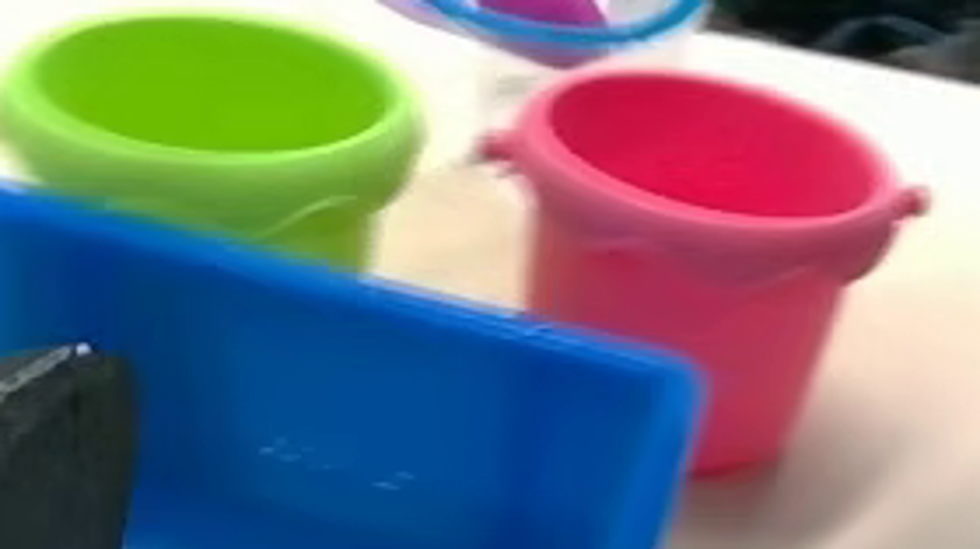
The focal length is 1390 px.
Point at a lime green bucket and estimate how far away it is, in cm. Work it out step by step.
Position in the image: (278, 166)
Opposite edges: (17, 66), (408, 173)
Apparent span = sqrt((408 - 17)^2 + (173 - 66)^2) = 405 px
Actual span ≈ 11.3 cm
Depth = focal length * actual span / apparent span = 1390 * 11.3 / 405 = 38.8 cm
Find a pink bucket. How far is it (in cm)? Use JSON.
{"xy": [768, 232], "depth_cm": 36.2}
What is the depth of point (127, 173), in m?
0.36
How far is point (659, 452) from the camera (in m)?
0.29
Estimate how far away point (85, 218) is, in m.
0.36
